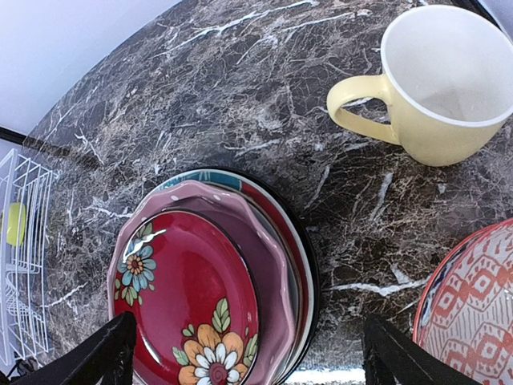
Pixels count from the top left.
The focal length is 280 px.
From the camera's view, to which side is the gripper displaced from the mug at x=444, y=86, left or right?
Left.
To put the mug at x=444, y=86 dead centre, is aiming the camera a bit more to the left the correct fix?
No.
